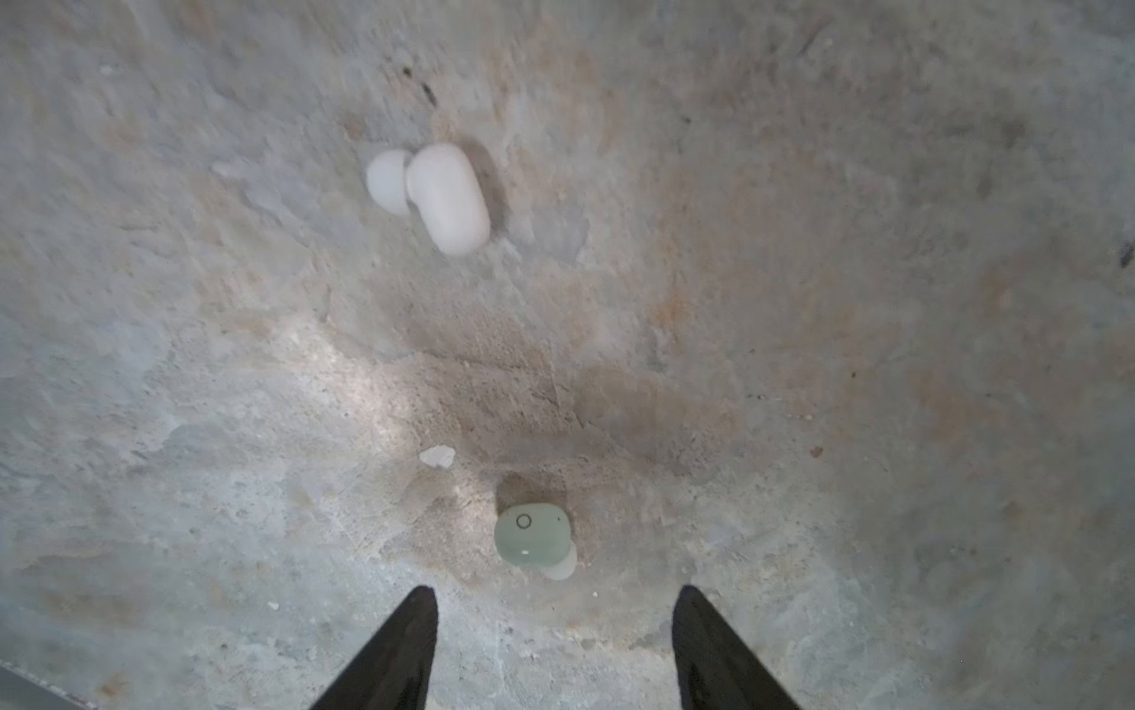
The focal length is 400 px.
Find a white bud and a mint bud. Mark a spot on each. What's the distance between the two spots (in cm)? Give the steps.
White bud: at (444, 196), depth ≈ 8.7 cm
Mint bud: at (532, 536), depth ≈ 11.8 cm
Offset across the image ≈ 8.3 cm
Depth offset = 11.8 - 8.7 = 3.1 cm
Straight-line distance = √(offset across the image² + depth offset²) = √(8.3² + 3.1²) = 8.9 cm
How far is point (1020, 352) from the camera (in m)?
0.127
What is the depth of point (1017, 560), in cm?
15.1
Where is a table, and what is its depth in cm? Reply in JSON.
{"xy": [797, 308], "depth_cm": 11.4}
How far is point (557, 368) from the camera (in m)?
0.111
